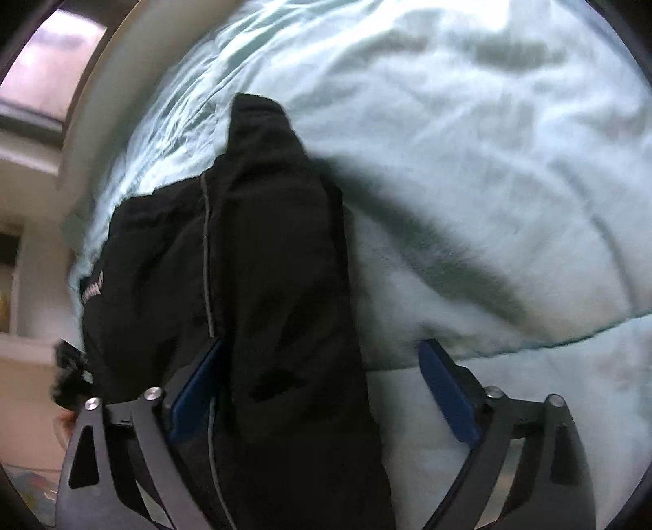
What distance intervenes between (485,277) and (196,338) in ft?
0.519

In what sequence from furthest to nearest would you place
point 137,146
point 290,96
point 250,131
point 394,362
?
point 137,146
point 290,96
point 250,131
point 394,362

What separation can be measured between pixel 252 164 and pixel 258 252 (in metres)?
0.054

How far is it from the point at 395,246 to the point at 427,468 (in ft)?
0.403

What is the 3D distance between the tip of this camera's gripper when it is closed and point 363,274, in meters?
0.039

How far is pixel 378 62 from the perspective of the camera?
0.138m

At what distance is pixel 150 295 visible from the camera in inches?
5.86

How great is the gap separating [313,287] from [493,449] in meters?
0.097

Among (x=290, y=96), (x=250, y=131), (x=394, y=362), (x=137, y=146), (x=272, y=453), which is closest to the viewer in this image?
(x=272, y=453)

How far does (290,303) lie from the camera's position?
111 millimetres

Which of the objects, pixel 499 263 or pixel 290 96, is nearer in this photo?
pixel 499 263

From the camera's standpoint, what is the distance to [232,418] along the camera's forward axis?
0.314ft

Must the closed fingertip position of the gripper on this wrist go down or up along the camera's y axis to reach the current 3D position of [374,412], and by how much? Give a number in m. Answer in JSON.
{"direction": "down", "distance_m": 0.038}

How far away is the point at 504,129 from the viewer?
9.5 centimetres

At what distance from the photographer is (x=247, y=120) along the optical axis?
0.474 feet

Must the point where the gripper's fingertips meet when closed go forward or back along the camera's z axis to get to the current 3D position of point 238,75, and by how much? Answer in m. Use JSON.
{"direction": "forward", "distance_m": 0.105}

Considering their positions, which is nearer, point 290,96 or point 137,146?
point 290,96

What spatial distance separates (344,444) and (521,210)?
0.137 meters

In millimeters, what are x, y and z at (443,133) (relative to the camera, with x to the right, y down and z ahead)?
(67, -78, 115)

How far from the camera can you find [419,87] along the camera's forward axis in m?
0.122

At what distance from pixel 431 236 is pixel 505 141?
0.072 meters

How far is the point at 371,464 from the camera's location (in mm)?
86

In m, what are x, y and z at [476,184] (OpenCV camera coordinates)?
(0.077, -0.044, 0.105)

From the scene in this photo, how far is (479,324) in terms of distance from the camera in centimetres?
9.9

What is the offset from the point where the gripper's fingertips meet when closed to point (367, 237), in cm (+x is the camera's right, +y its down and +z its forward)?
(2.1, -5.4, 0.3)

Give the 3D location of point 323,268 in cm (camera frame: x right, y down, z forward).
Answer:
(-0.1, -0.1, 11.9)
